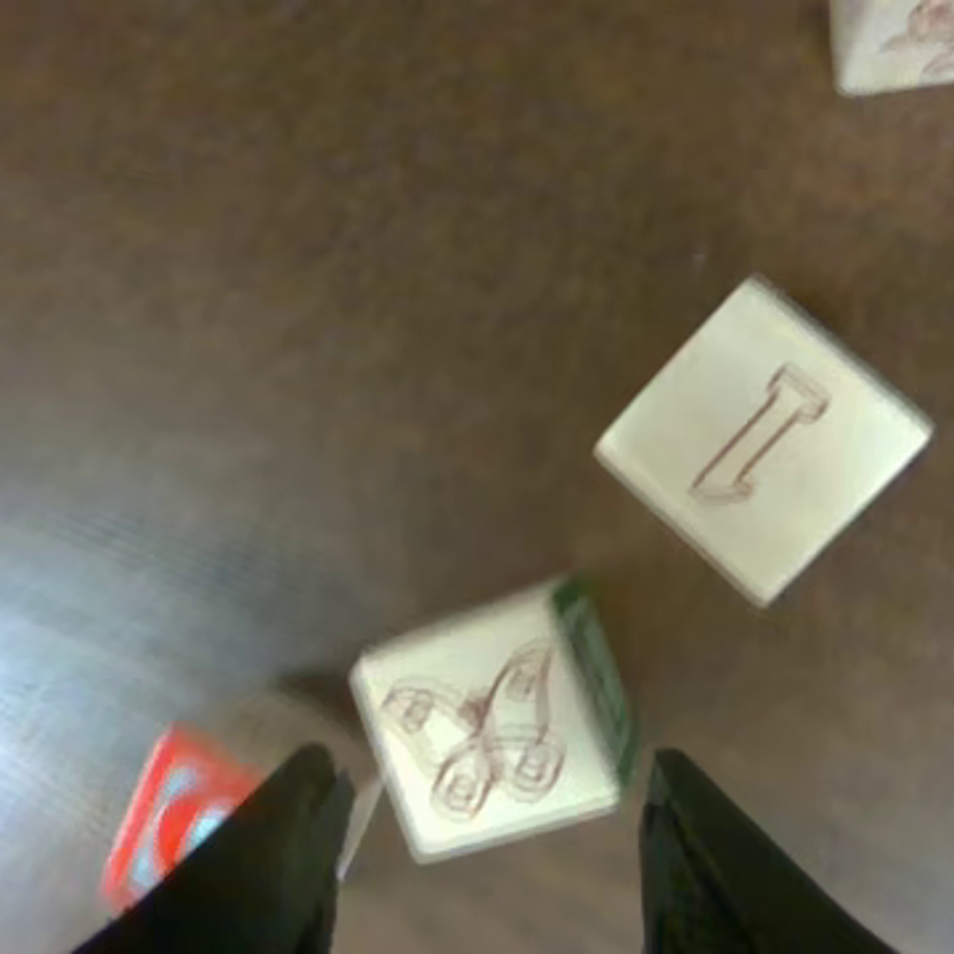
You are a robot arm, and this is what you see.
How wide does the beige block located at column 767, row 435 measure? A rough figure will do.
30 mm
